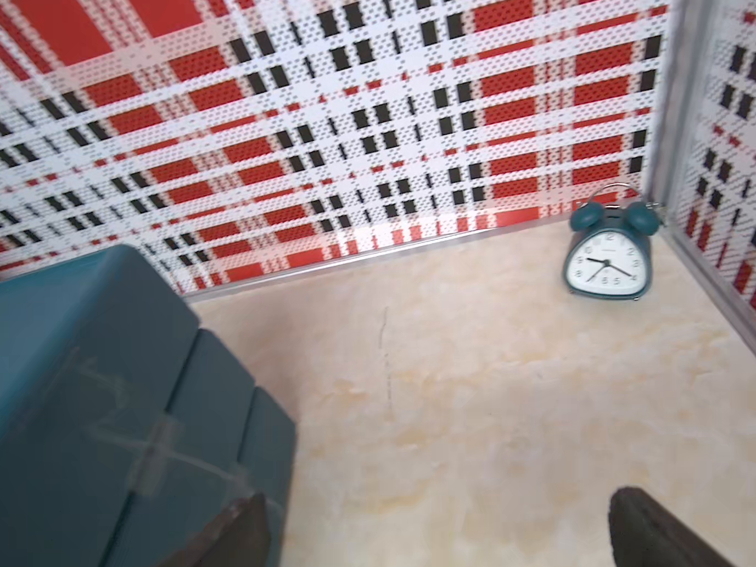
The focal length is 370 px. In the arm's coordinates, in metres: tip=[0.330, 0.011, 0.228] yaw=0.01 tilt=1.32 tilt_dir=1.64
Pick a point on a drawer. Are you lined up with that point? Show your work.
Drawer: at (48, 413)
Spot straight below the gripper: below the picture
Error right in the picture ≈ -0.175 m
Error up in the picture ≈ 0.054 m
Picture right, in the arm's axes = (cos(yaw), sin(yaw)) = (cos(0.01), sin(0.01)) = (1.000, 0.010)
Picture up, in the arm's axes = (-sin(yaw), cos(yaw)) = (-0.010, 1.000)
Move = error right · picture right + error up · picture up = -0.175 · (1.000, 0.010) + 0.054 · (-0.010, 1.000) = (-0.176, 0.052) m
Target = tip + move = (0.330, 0.011) + (-0.176, 0.052) = (0.154, 0.063) m
Length of the move = √((-0.176)² + 0.052²) = 0.184 m
Lined up (within 0.02 m)? 0.184 ≥ 0.02, so no
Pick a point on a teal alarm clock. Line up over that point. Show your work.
Teal alarm clock: at (608, 259)
Spot straight below the gripper: below the picture
Error right in the picture ≈ 0.149 m
Error up in the picture ≈ 0.284 m
Picture right, in the arm's axes = (cos(yaw), sin(yaw)) = (cos(0.01), sin(0.01)) = (1.000, 0.010)
Picture up, in the arm's axes = (-sin(yaw), cos(yaw)) = (-0.010, 1.000)
Move = error right · picture right + error up · picture up = 0.149 · (1.000, 0.010) + 0.284 · (-0.010, 1.000) = (0.146, 0.285) m
Target = tip + move = (0.330, 0.011) + (0.146, 0.285) = (0.476, 0.296) m
Length of the move = √(0.146² + 0.285²) = 0.320 m
Lined up to begin with (within 0.02 m)? 0.320 ≥ 0.02, so no
